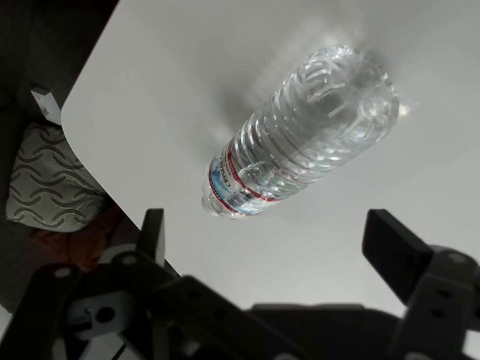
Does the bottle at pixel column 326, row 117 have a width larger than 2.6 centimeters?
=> Yes
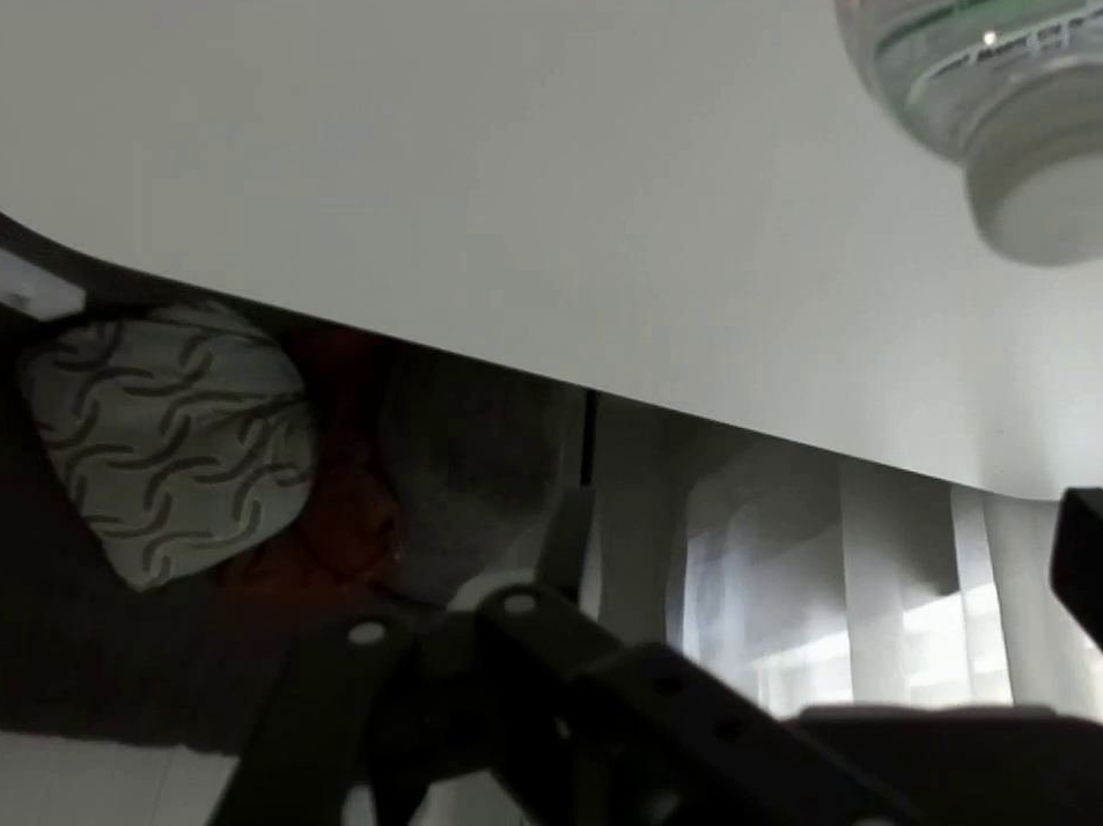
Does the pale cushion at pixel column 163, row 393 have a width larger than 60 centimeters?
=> No
